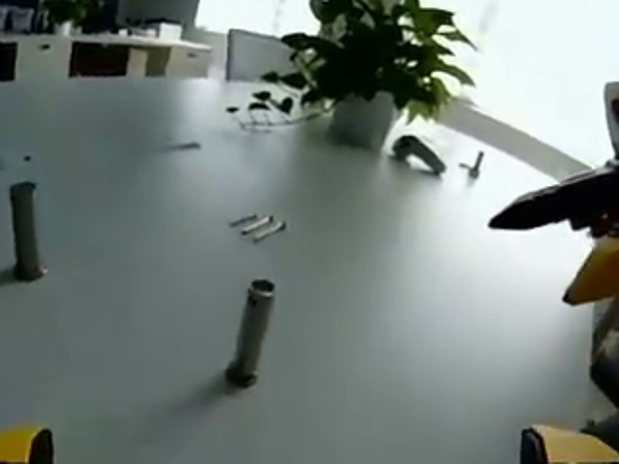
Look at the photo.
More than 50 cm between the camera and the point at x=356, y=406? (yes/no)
No.
